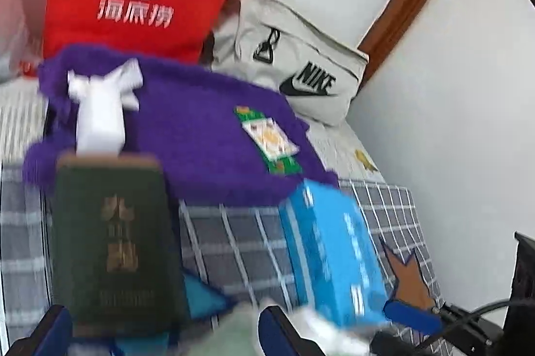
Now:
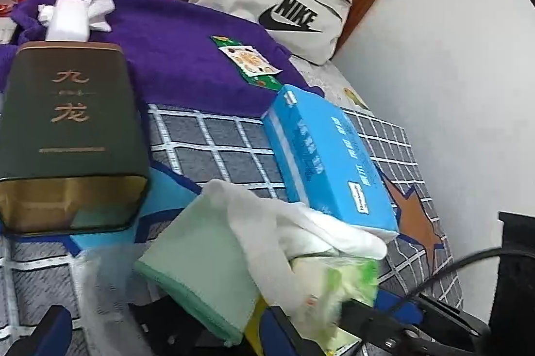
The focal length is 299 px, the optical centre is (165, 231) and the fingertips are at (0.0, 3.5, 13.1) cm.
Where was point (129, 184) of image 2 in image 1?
[167, 306]
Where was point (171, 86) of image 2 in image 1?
[200, 188]
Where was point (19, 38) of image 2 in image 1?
[52, 127]
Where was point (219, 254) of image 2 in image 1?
out of view
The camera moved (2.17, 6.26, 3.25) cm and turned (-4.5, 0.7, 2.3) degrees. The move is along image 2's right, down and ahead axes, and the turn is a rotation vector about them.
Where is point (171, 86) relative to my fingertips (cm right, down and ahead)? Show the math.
In image 1: (200, 188)
Lens distortion: too large to triangulate
Depth by eye ≈ 23.1 cm
Right of the camera ≈ 0.5 cm
Down from the camera ≈ -12.3 cm
Offset = (right, down, depth) − fingertips = (0.5, -12.3, 23.1) − (0.0, 3.5, 13.1) = (0.5, -15.8, 10.0) cm
Between the fingers? no
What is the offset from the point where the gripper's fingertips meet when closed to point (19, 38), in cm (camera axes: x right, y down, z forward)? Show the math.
In image 1: (52, 127)
Lens distortion: too large to triangulate
Depth by eye ≈ 19.9 cm
Right of the camera ≈ -12.9 cm
Down from the camera ≈ -17.1 cm
Offset = (right, down, depth) − fingertips = (-12.9, -17.1, 19.9) − (0.0, 3.5, 13.1) = (-12.9, -20.6, 6.8) cm
Between the fingers? no
